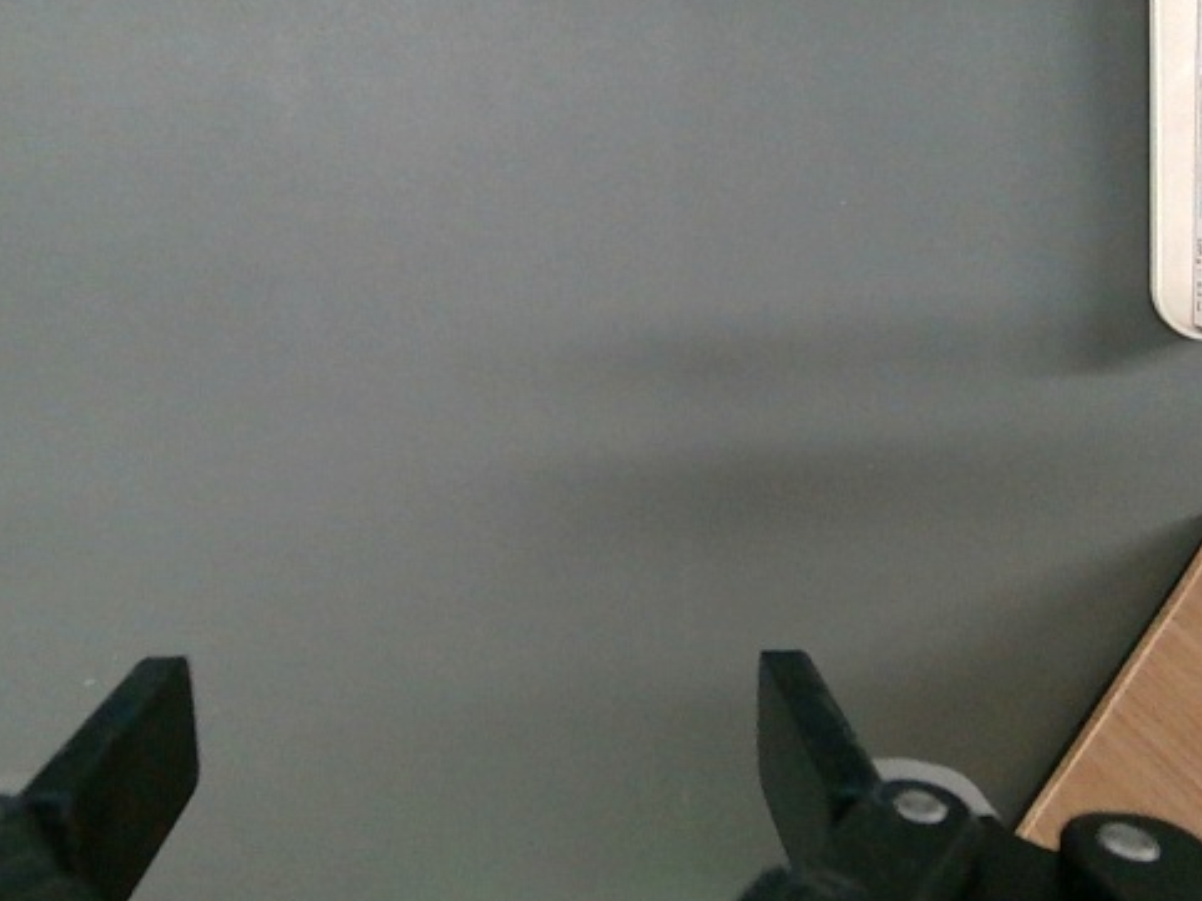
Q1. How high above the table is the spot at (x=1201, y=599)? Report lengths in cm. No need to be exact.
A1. Its height is 3 cm.

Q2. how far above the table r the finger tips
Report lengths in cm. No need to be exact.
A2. The drop is 39 cm.

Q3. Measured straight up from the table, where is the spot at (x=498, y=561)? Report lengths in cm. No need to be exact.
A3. Its height is 0 cm.

